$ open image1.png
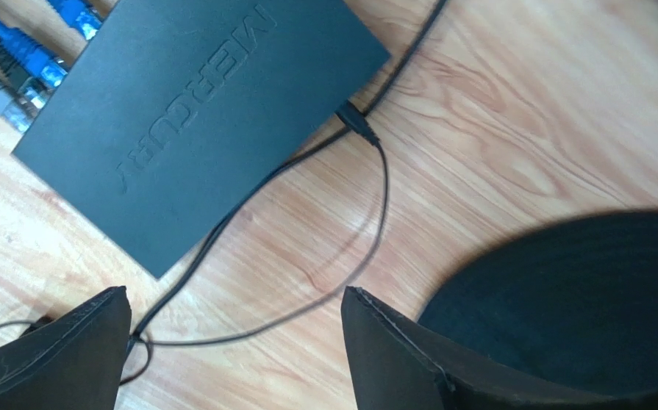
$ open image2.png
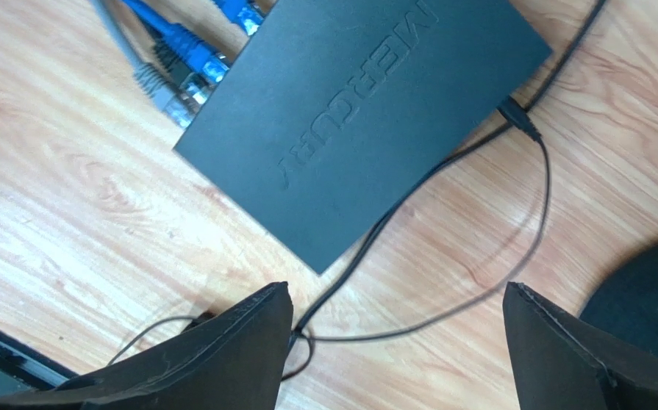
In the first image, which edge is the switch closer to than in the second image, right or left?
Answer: left
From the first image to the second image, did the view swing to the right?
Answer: no
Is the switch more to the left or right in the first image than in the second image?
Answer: left
